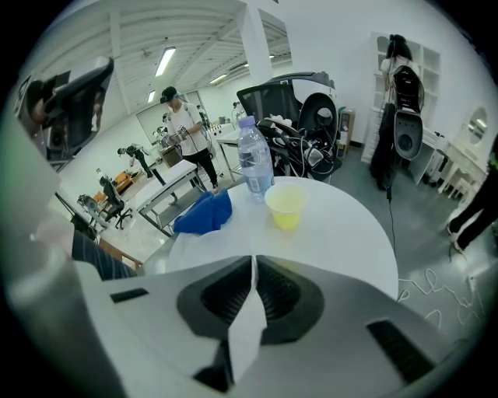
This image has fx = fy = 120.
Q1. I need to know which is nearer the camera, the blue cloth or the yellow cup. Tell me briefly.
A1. That would be the yellow cup.

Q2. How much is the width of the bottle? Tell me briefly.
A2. My estimate is 2.5 inches.

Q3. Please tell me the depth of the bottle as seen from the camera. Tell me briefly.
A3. I'd say 8.4 inches.

